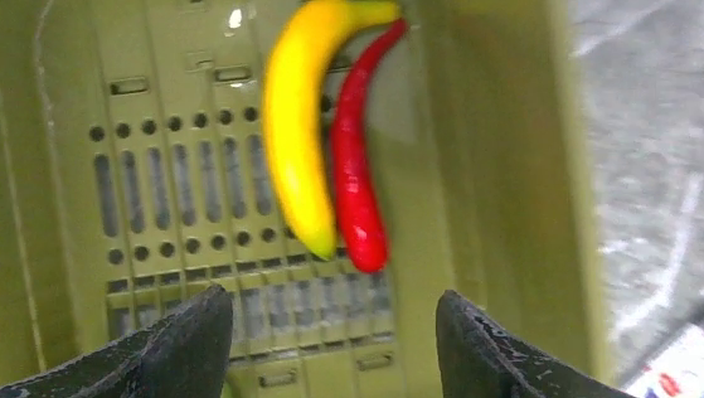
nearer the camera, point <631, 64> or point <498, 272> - Point <498, 272>.
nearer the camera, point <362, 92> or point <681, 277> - Point <362, 92>.
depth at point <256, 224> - 13.7 inches.
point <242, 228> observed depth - 13.7 inches.
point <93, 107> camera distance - 13.4 inches.
